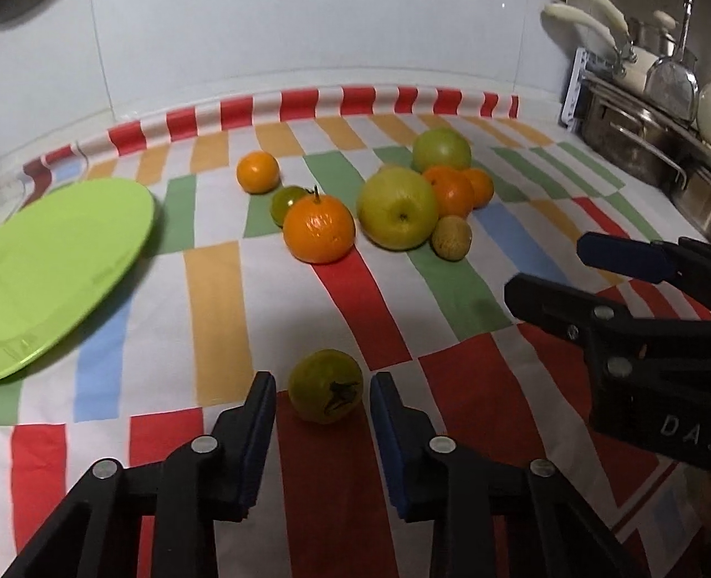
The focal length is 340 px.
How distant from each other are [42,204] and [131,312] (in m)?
0.21

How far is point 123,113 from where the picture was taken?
301 millimetres

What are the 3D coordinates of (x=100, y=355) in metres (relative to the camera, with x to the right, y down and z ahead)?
(-0.133, 0.035, 0.140)

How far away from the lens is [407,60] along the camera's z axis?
383 millimetres

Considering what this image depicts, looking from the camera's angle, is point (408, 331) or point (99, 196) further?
point (99, 196)

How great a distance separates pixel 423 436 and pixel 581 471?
0.10m

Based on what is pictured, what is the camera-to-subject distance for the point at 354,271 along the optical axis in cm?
19.5

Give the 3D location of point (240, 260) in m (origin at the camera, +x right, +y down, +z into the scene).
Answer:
(-0.069, -0.018, 0.196)

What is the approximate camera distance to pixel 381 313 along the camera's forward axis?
17.4 cm

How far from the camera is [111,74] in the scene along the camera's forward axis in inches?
10.23

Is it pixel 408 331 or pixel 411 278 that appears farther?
pixel 411 278

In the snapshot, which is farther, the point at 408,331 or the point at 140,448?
the point at 408,331

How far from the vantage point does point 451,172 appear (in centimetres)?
21.8

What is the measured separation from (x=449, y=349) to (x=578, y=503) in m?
0.11

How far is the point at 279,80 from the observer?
1.150 ft

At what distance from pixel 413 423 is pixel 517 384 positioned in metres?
0.09

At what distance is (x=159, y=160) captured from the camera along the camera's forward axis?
0.987ft
